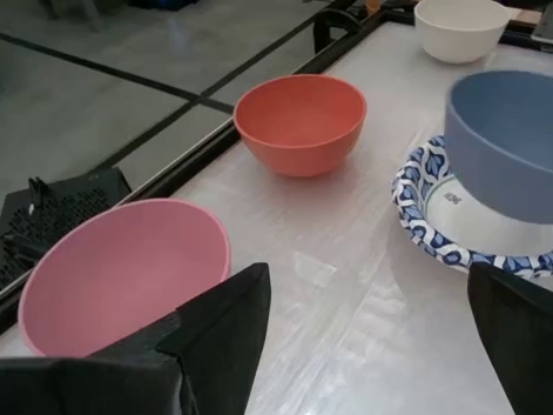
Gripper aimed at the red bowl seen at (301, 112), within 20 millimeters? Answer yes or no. No
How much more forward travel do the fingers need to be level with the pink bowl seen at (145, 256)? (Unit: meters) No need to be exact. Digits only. 0.21
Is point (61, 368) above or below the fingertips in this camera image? Below
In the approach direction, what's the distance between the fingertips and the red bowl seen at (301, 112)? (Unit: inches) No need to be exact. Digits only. 16
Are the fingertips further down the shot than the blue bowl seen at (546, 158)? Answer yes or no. Yes
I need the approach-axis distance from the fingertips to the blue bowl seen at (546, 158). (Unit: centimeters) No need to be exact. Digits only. 21
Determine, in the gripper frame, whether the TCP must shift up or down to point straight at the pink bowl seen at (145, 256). down
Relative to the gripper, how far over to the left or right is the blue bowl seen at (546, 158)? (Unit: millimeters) 163 to the right
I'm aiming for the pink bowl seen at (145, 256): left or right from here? left
